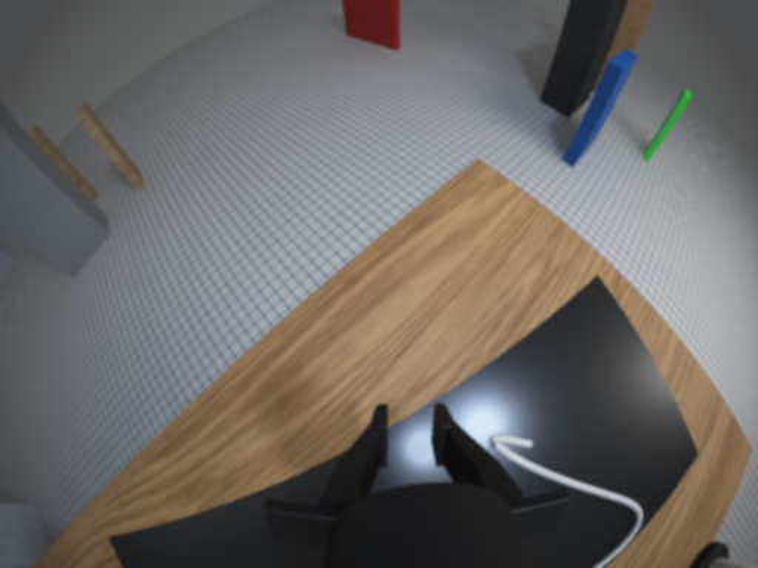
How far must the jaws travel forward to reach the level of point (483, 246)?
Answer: 14 centimeters
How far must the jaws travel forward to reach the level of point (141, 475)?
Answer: 2 centimeters
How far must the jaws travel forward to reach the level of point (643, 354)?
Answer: 8 centimeters
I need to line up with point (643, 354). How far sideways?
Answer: 25 centimeters to the right
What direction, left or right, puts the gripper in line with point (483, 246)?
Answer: Right
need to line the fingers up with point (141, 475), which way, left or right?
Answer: Left
